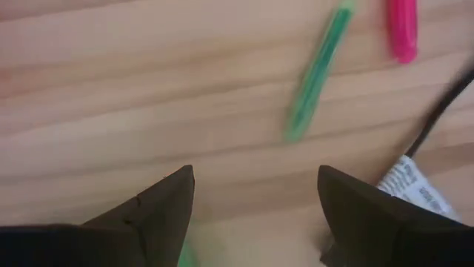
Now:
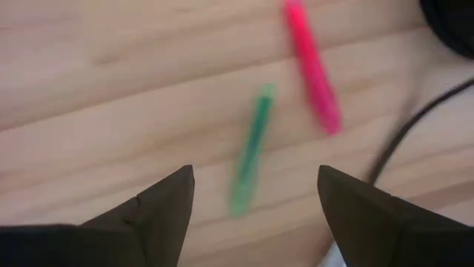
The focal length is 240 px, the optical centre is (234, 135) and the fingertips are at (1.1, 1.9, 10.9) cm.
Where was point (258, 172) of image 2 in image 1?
[319, 98]
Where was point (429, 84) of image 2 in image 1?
out of view
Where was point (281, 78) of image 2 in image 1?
out of view
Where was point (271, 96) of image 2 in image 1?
[352, 9]
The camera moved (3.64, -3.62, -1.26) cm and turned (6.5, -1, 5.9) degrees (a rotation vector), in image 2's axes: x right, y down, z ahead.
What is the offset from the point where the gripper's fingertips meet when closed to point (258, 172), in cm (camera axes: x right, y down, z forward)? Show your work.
In image 1: (319, 98)
Lens distortion: small
Corrected for the turn = (319, 98) rotated by (-6.5, 1, -5.9) degrees = (320, 117)
Disparity in x = 320 - 258 = 62 px
Pixels from centre = 320 - 234 = 86 px
Depth = (focal length · move right - pixels from centre · move ahead) / disparity = (240 · 3.64 - 86 · (-1.26)) / 62 = (873.6 - (-108.36)) / 62 = 981.96 / 62 = 15.8 cm
Right of the camera = (x - centre x) · depth / focal length = (258 - 234) · 15.8 / 240 = 1.6 cm
Down from the camera = (y - centre y) · depth / focal length = (172 - 135) · 15.8 / 240 = 2.4 cm
From the fingertips = (right, down, depth) - fingertips = (1.6, 2.4, 15.8) - (1.1, 1.9, 10.9) = (0.5, 0.5, 4.9) cm
If I closed now, would that point be between the fingertips? no
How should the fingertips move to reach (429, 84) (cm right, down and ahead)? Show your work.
In image 1: out of view, so can't triangulate
Depth ≈ 16.2 cm
Right of the camera = (x - centre x) · depth / focal length = (429 - 234) · 16.2 / 240 = 13.2 cm
Down from the camera = (y - centre y) · depth / focal length = (84 - 135) · 16.2 / 240 = -3.4 cm
From the fingertips = (right, down, depth) - fingertips = (13.2, -3.4, 16.2) - (1.1, 1.9, 10.9) = (12.1, -5.3, 5.3) cm
If I closed now, would that point be between the fingertips? no
